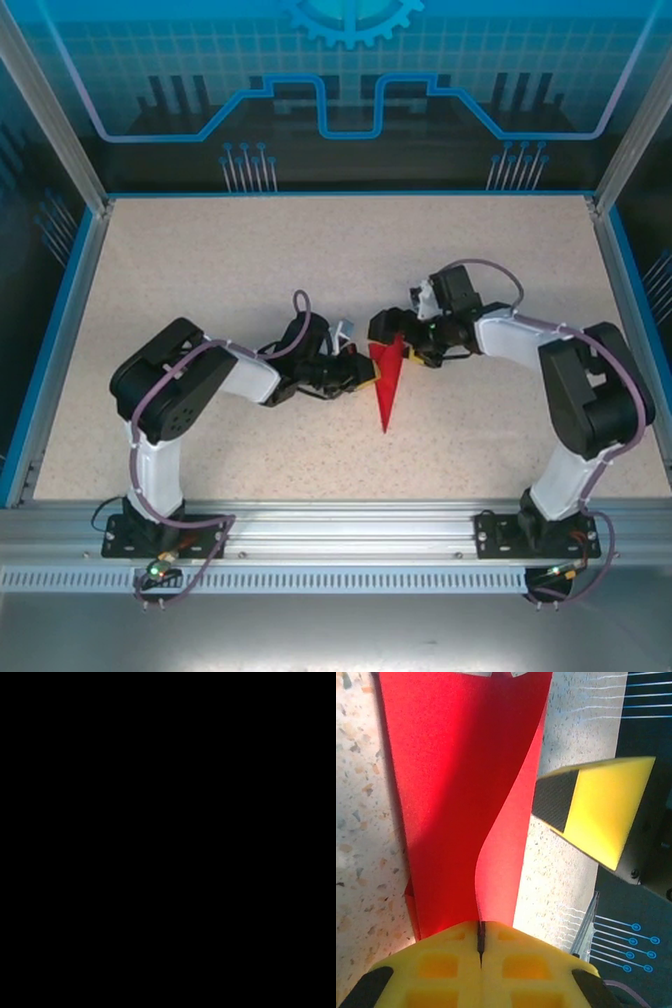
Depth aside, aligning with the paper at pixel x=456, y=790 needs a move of 0.8 centimeters to the left and 4.3 centimeters up.
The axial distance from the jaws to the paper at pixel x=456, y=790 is 2.2 centimeters.
